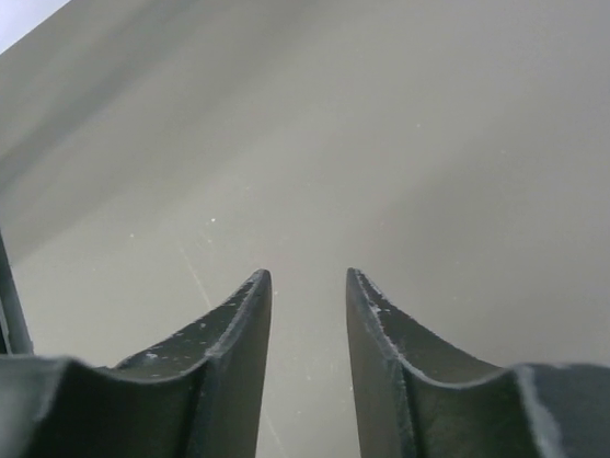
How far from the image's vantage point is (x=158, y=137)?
0.478m

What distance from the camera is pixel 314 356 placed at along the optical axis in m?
0.348

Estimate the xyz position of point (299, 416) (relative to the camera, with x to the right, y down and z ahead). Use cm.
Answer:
(-0.4, 14.7, 33.7)

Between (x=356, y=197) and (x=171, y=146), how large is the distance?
21.8 centimetres

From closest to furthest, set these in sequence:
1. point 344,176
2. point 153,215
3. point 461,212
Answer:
point 461,212
point 344,176
point 153,215

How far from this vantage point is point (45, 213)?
1.618 ft

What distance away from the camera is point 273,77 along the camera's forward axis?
455 mm

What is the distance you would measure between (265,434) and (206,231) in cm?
18.9

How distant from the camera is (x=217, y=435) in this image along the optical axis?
0.244 feet

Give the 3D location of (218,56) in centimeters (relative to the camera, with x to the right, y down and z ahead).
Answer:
(-9.9, -19.8, 49.1)

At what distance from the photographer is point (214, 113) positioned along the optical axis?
18.27 inches

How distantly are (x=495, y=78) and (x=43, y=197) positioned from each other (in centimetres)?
50.2

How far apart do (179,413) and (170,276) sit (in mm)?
380

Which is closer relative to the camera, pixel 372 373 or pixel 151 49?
pixel 372 373

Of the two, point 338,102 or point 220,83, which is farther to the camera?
point 220,83

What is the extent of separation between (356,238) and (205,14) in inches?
13.84

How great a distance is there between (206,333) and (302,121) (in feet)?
1.177

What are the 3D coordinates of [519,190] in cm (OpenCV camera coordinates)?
(17.4, -3.1, 33.9)

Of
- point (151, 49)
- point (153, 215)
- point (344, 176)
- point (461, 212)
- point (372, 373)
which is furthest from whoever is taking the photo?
point (151, 49)

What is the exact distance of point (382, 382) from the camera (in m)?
0.084

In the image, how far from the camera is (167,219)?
43.7cm

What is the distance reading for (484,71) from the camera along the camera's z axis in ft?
1.253

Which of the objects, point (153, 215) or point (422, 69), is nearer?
point (422, 69)
